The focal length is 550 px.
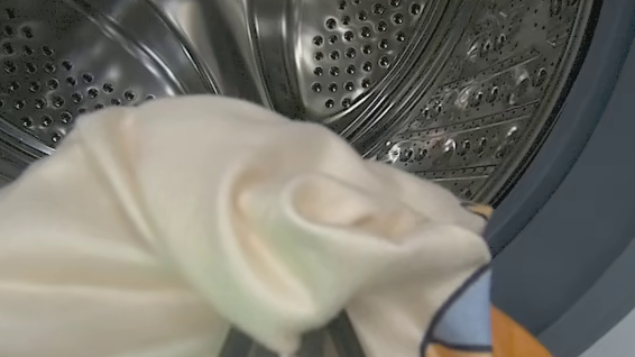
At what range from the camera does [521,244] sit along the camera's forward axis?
0.21 meters

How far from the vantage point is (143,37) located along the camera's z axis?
0.43 metres

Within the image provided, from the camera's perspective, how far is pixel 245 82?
1.541 feet

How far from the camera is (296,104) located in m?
0.49

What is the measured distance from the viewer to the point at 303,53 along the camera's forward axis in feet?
1.55

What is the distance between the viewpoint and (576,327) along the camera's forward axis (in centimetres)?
18.5

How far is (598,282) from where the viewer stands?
0.18 m

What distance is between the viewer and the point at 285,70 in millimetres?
476
